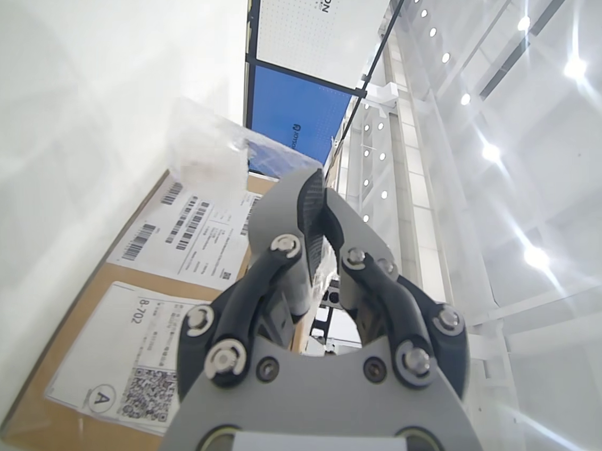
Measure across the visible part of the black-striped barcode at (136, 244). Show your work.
True size ≈ 3.0 cm
Endpoints: (127, 259), (150, 224)
Size in pixels = √((150 − 127)² + (259 − 224)²) = 42 px
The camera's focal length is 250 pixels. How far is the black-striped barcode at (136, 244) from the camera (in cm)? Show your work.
Depth = focal length × true size / size in pixels = 250 × 3.0 / 42 = 17.9 cm
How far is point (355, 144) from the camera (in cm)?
814.2
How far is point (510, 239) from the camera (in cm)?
437.5
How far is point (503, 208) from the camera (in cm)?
456.0
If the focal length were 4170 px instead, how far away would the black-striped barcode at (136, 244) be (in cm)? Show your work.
Depth = focal length × true size / size in pixels = 4170 × 3.0 / 42 = 297.9 cm
